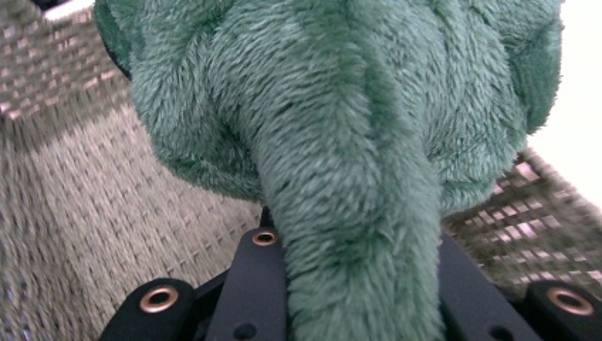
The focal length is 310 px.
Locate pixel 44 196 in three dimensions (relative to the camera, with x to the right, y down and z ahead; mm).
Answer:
(-210, 21, 250)

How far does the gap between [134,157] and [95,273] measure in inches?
3.75

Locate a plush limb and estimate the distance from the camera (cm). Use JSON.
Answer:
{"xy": [355, 249], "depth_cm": 5.9}

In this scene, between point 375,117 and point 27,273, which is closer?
point 375,117

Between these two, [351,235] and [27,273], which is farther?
[27,273]

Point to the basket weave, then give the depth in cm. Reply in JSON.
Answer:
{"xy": [85, 213], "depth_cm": 24.5}

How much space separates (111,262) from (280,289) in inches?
8.75

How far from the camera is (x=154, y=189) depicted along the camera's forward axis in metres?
0.25

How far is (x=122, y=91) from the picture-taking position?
286 mm

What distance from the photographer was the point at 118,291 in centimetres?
22.3

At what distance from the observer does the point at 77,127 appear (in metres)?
0.27

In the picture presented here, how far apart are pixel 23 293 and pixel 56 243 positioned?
0.06 metres

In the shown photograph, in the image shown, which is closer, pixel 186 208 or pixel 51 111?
pixel 186 208

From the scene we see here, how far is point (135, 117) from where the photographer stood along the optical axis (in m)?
0.28

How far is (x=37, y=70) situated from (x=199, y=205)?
0.18 metres

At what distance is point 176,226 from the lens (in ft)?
0.79

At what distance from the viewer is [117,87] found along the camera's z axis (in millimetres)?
288

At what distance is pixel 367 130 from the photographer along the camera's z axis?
0.200 feet

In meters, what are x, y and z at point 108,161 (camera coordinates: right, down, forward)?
(-0.164, -0.008, 0.261)
